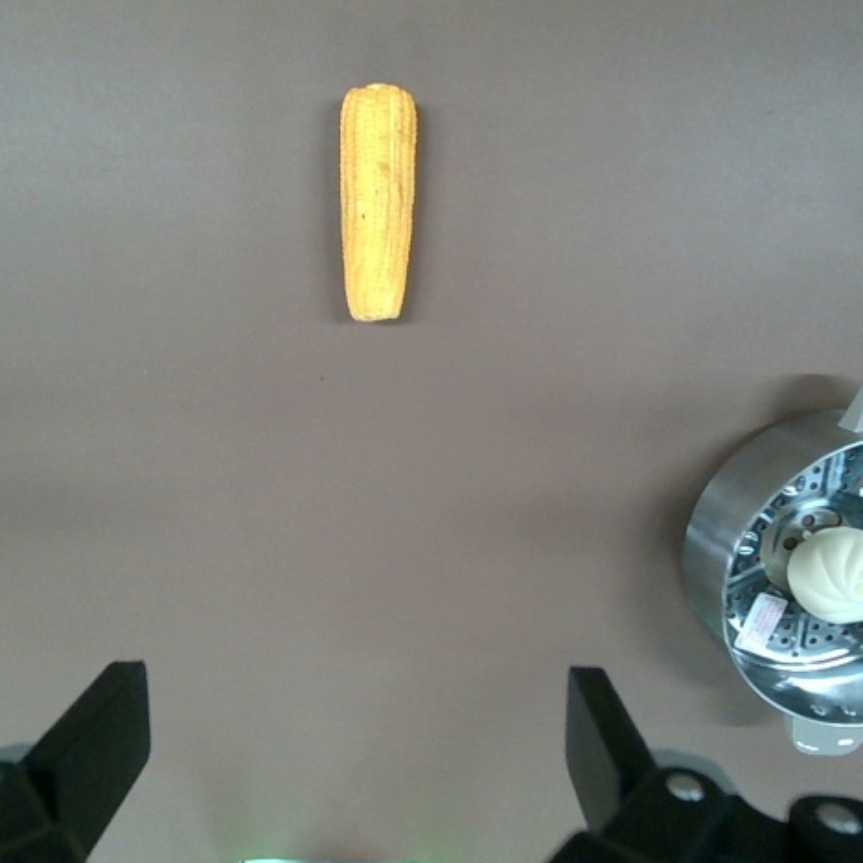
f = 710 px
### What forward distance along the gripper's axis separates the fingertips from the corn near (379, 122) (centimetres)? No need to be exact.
Roughly 33cm.

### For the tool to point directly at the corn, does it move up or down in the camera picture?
Up.

